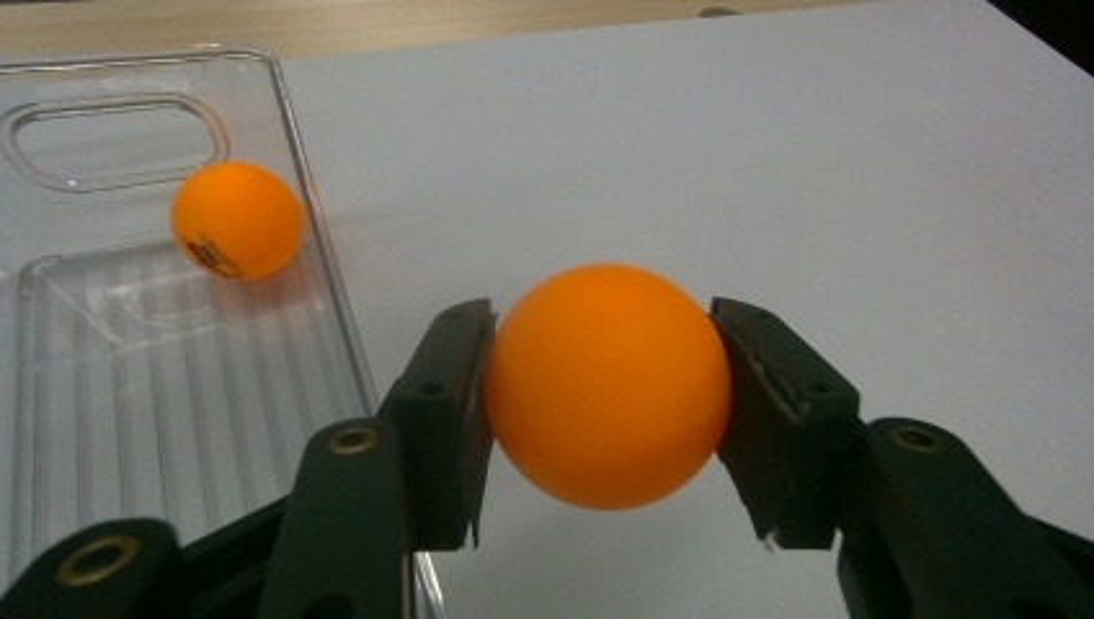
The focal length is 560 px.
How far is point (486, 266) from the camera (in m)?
0.23
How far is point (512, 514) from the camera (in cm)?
17.8
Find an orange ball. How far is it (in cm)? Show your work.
Location: (238, 212)
Endpoints: (237, 163), (237, 279)
Size in the image = 279 - 163 = 116 px
True size ≈ 3.8 cm
Distance from the camera = focal length * true size / size in the image = 560 * 3.8 / 116 = 18.3 cm
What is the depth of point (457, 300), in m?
0.22
